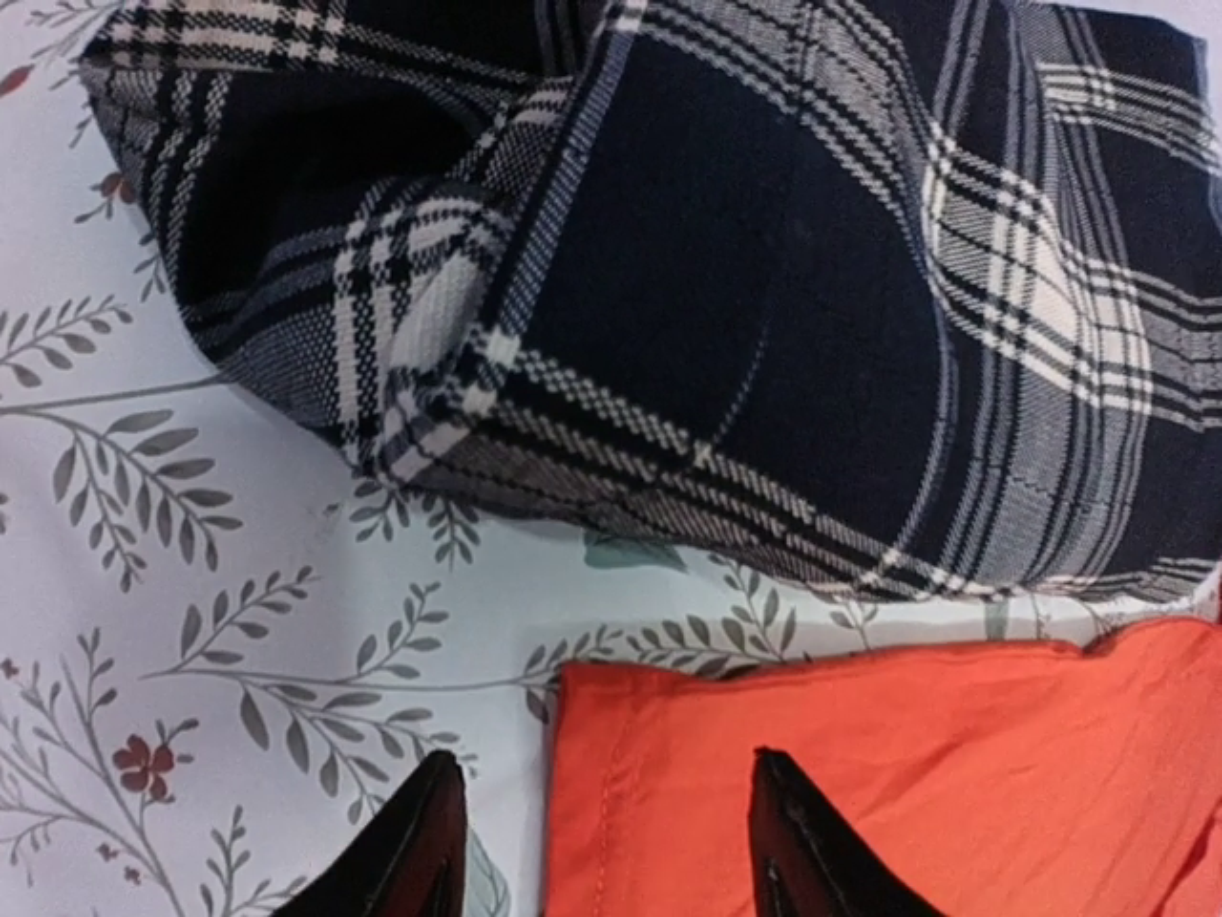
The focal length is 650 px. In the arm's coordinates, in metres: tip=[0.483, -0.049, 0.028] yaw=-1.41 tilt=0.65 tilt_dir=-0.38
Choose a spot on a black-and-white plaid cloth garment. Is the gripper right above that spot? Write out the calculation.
Black-and-white plaid cloth garment: at (829, 295)
Spot straight below the gripper: (563, 736)
Error right in the image ≈ 0.016 m
Error up in the image ≈ 0.068 m
Image right, in the arm's axes = (cos(yaw), sin(yaw)) = (cos(-1.41), sin(-1.41)) = (0.160, -0.987)
Image up, in the arm's axes = (-sin(yaw), cos(yaw)) = (0.987, 0.160)
Move = error right × image right + error up × image up = 0.016 × (0.160, -0.987) + 0.068 × (0.987, 0.160) = (0.070, -0.005) m
New position = tip + move = (0.483, -0.049) + (0.070, -0.005) = (0.553, -0.054) m
Distance to move = √(0.070² + (-0.005)²) = 0.070 m
Lined up (within 0.02 m)? 0.070 ≥ 0.02, so no
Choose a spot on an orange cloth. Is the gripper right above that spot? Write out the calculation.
Orange cloth: at (1024, 778)
Spot straight below the gripper: (563, 736)
Error right in the image ≈ 0.163 m
Error up in the image ≈ -0.052 m
Image right, in the arm's axes = (cos(yaw), sin(yaw)) = (cos(-1.41), sin(-1.41)) = (0.160, -0.987)
Image up, in the arm's axes = (-sin(yaw), cos(yaw)) = (0.987, 0.160)
Move = error right × image right + error up × image up = 0.163 × (0.160, -0.987) + (-0.052) × (0.987, 0.160) = (-0.025, -0.169) m
New position = tip + move = (0.483, -0.049) + (-0.025, -0.169) = (0.458, -0.218) m
Distance to move = √((-0.025)² + (-0.169)²) = 0.171 m
Lined up (within 0.02 m)? 0.171 ≥ 0.02, so no
